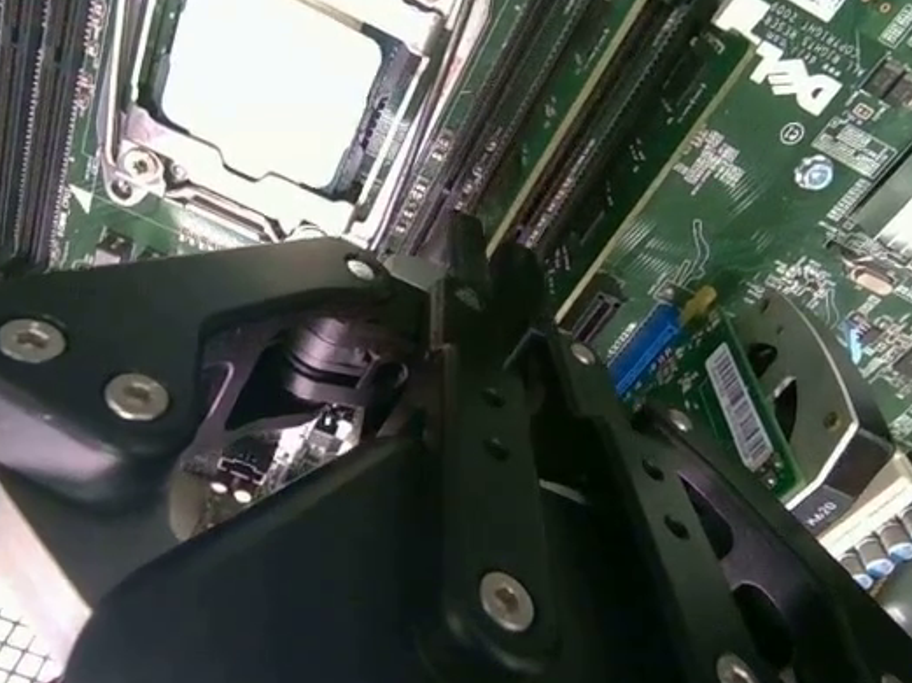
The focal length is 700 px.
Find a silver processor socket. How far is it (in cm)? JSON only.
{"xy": [284, 72], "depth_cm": 15.3}
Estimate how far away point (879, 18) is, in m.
0.141
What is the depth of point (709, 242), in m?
0.172
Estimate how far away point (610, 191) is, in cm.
15.3
